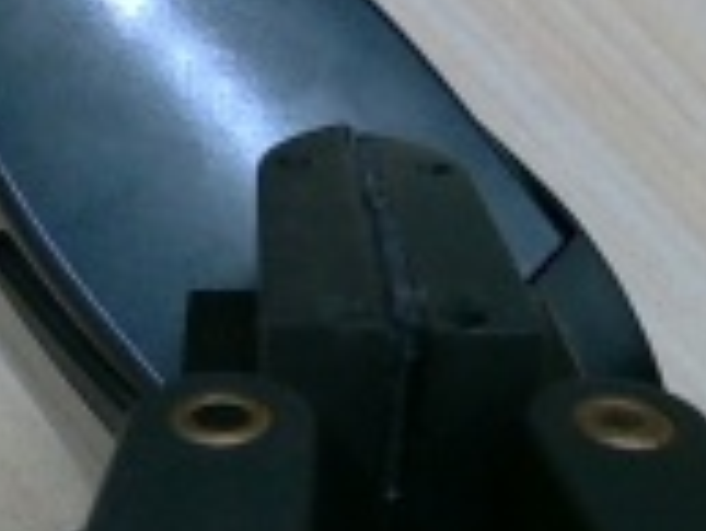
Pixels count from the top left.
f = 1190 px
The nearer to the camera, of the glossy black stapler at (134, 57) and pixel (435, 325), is pixel (435, 325).
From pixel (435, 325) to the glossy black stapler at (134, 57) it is 5.8cm.
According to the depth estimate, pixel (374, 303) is 7.9cm from the camera.
